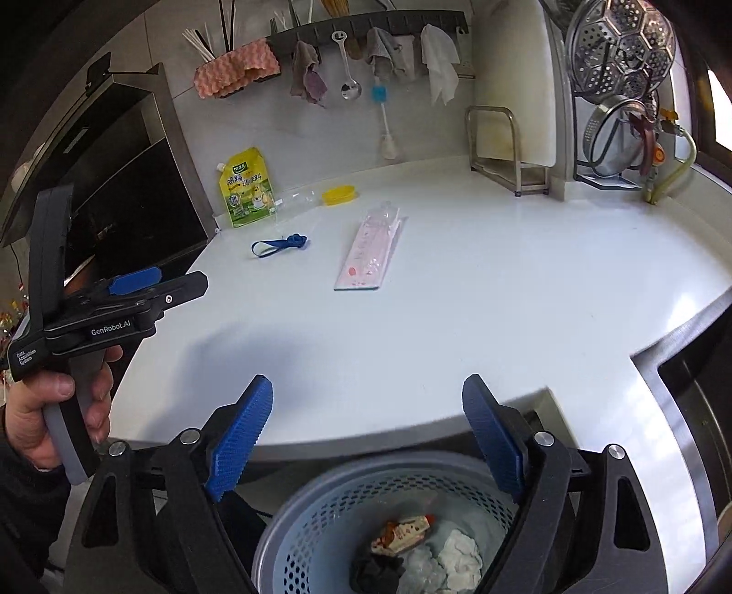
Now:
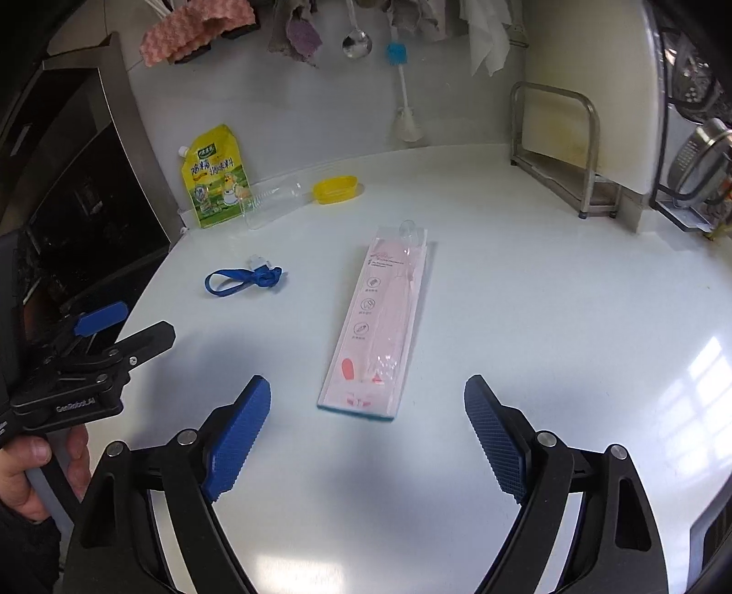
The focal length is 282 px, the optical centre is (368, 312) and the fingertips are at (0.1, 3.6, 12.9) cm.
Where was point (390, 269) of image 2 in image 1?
[376, 228]
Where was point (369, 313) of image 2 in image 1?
[364, 247]
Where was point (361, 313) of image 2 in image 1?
[359, 248]
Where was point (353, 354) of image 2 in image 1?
[355, 265]
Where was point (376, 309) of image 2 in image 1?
[368, 245]
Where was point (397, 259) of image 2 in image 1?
[381, 223]
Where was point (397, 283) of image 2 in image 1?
[380, 233]
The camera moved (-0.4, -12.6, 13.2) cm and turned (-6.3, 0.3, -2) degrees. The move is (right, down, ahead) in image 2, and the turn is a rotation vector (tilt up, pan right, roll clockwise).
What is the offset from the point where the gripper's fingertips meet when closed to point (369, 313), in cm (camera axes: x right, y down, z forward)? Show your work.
In image 1: (364, 247)
Lens distortion: small
Without the rotation = (364, 247) rotated by (6.3, -0.3, 2) degrees = (365, 213)
Shift in y = 213 - 313 = -100 px
Pixels from centre = 213 - 312 = -99 px
Depth = (focal length * move down - pixels from centre * move ahead) / shift = (282 * (-12.6) - (-99) * 13.2) / (-100) = (-3553.2 - (-1306.8)) / (-100) = -2246.4 / (-100) = 22.5 cm
Right of the camera = (x - centre x) * depth / focal length = (369 - 368) * 22.5 / 282 = 0.1 cm
Down from the camera = (y - centre y) * depth / focal length = (313 - 312) * 22.5 / 282 = 0.1 cm
Offset = (right, down, depth) - fingertips = (0.1, 0.1, 22.5) - (0.1, 3.6, 12.9) = (0.0, -3.5, 9.6) cm
Between the fingers? no
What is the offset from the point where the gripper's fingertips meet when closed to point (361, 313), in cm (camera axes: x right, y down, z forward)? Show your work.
In image 1: (359, 248)
Lens distortion: small
Without the rotation = (359, 248) rotated by (6.3, -0.3, 2) degrees = (360, 214)
Shift in y = 214 - 313 = -99 px
Pixels from centre = 214 - 312 = -98 px
Depth = (focal length * move down - pixels from centre * move ahead) / shift = (282 * (-12.6) - (-98) * 13.2) / (-99) = (-3553.2 - (-1293.6)) / (-99) = -2259.6 / (-99) = 22.8 cm
Right of the camera = (x - centre x) * depth / focal length = (361 - 368) * 22.8 / 282 = -0.6 cm
Down from the camera = (y - centre y) * depth / focal length = (313 - 312) * 22.8 / 282 = 0.1 cm
Offset = (right, down, depth) - fingertips = (-0.6, 0.1, 22.8) - (0.1, 3.6, 12.9) = (-0.7, -3.5, 9.9) cm
Between the fingers? no
